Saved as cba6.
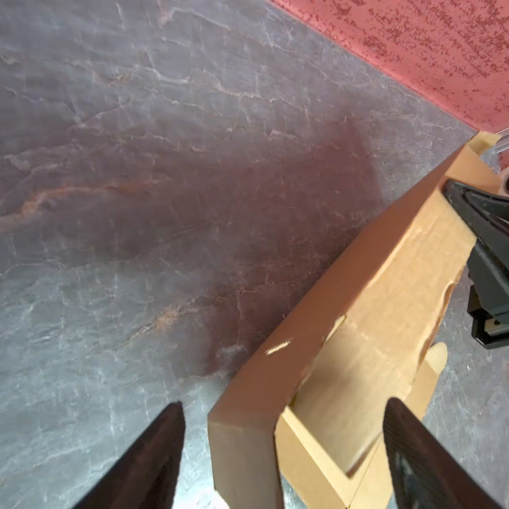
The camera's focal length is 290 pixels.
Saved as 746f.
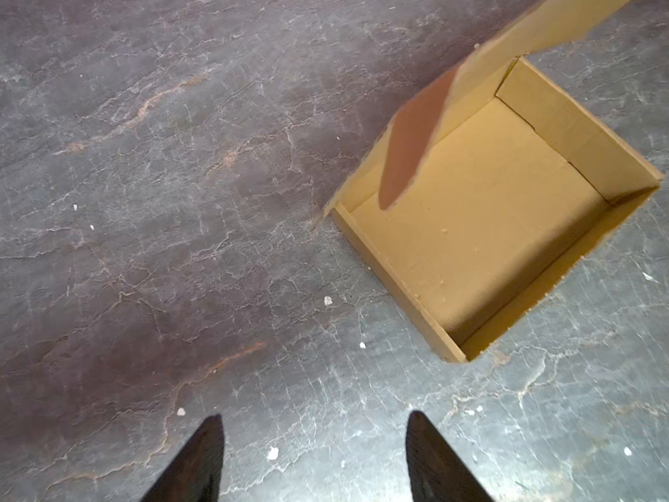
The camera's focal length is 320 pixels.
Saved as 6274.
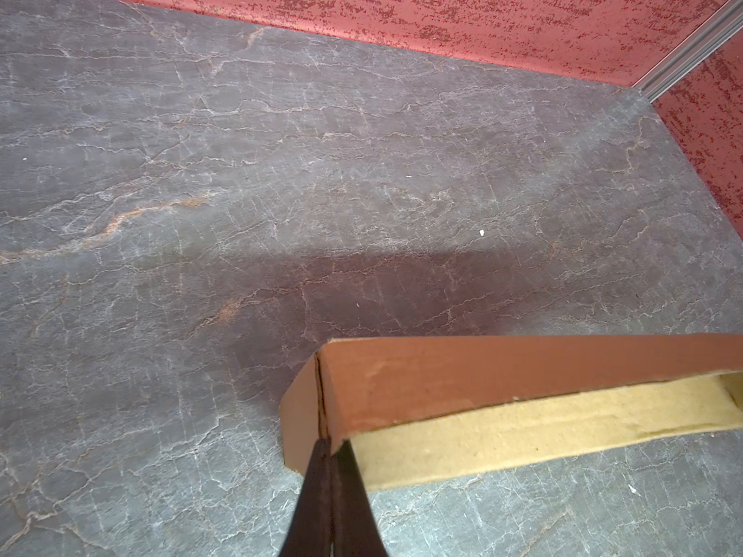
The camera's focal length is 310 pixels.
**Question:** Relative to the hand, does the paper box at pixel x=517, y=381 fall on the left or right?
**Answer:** Right.

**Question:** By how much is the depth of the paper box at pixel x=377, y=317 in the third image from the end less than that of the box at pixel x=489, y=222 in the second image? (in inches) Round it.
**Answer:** 6 inches.

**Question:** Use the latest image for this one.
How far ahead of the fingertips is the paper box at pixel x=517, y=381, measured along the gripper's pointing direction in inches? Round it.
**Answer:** 1 inch.

